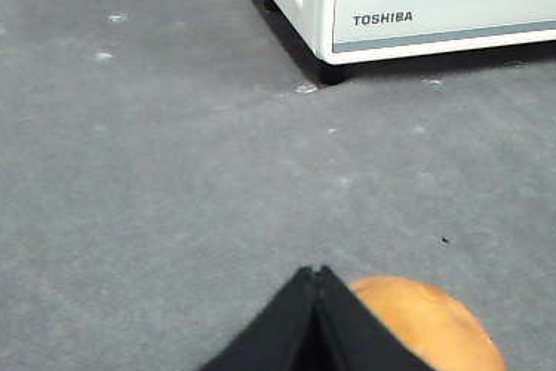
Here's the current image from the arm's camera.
[INFO] the potato @ <436, 339> from fingertips, gripper axes (cm): 4 right; 5 down; 7 forward
